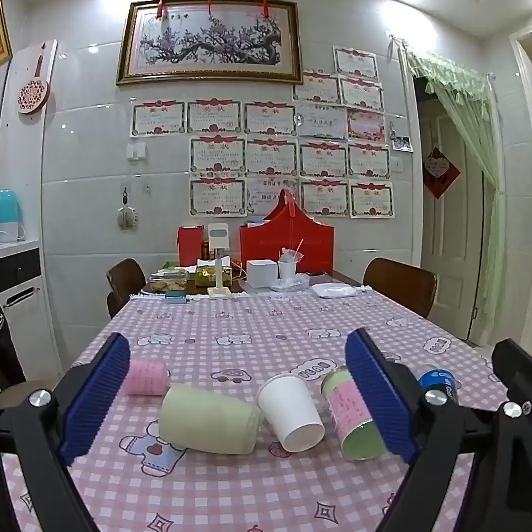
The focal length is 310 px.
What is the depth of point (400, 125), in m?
1.452
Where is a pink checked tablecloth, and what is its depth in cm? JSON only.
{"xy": [234, 505], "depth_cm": 22.5}
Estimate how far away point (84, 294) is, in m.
1.455
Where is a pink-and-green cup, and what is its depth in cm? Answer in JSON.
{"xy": [352, 416], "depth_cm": 28.3}
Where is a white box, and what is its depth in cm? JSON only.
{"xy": [262, 274], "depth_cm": 108.7}
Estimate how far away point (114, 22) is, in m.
1.254
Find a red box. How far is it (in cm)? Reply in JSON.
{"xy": [286, 238], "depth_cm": 127.8}
